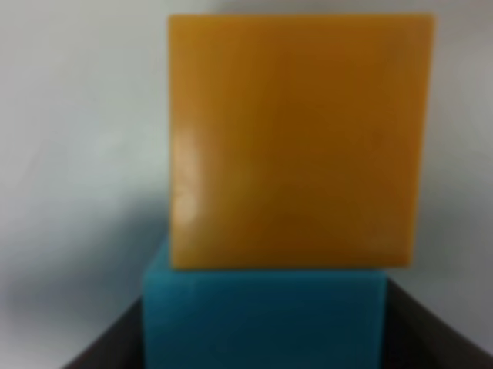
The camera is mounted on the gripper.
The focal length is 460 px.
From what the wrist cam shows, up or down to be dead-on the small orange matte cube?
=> Up.
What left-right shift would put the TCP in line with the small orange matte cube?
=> 0.4 cm right.
